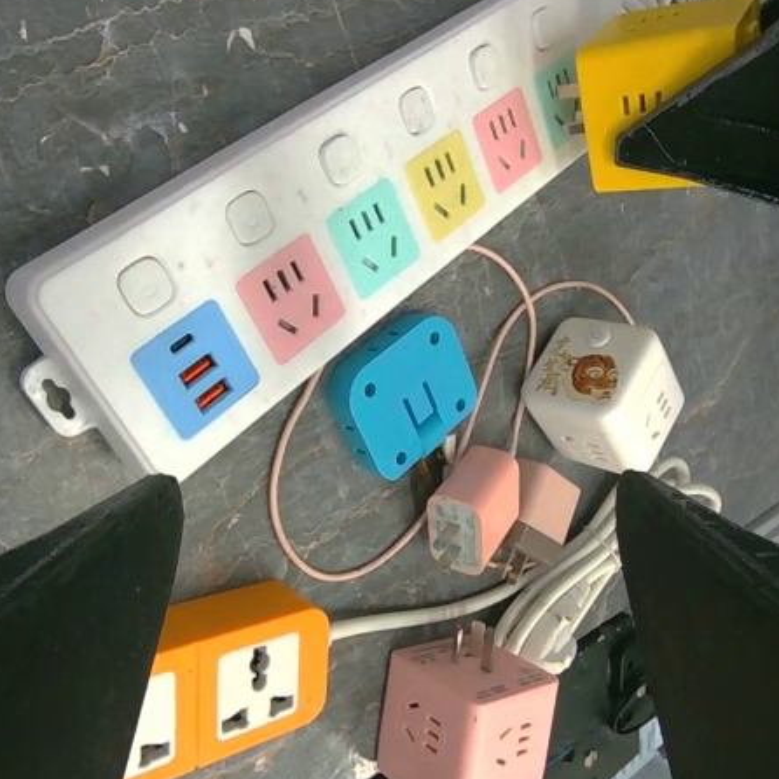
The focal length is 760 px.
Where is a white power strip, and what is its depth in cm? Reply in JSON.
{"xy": [194, 304], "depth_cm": 23.7}
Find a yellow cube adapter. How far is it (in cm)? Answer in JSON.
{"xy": [657, 48], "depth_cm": 27.6}
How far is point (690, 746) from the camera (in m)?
0.111
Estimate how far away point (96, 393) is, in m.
0.222
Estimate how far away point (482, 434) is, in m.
0.380
